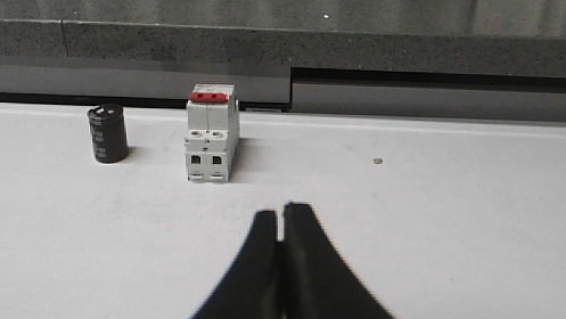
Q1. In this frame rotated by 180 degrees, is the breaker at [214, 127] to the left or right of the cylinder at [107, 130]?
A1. Left.

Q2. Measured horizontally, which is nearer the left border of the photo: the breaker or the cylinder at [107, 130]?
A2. The cylinder.

